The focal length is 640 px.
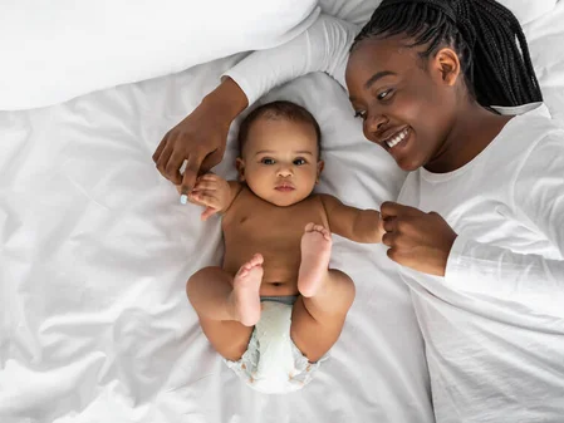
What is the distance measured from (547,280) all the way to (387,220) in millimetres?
244

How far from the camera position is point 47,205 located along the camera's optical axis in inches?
49.6

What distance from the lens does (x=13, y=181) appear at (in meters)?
1.27

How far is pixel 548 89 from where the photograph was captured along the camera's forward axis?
54.7 inches

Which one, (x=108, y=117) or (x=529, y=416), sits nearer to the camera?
(x=529, y=416)

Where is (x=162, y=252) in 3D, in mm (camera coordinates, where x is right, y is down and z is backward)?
(-236, 82, -1273)

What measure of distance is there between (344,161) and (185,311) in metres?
0.46

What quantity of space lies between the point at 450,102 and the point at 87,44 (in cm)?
69

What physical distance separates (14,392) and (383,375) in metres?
0.67

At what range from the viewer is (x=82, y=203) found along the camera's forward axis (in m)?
1.27

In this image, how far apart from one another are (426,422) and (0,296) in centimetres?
83

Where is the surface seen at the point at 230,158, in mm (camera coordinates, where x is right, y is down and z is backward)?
(-110, -113, -1371)

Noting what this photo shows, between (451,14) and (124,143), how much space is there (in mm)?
700

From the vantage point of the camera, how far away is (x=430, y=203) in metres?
1.23

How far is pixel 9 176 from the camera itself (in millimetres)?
1277

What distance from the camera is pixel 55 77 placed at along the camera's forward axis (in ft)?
4.02

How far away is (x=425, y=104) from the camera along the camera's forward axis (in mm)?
1166

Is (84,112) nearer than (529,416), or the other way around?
(529,416)

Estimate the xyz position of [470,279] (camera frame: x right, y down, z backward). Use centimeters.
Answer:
(27, 10, -91)

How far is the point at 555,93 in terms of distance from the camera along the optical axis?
1388mm
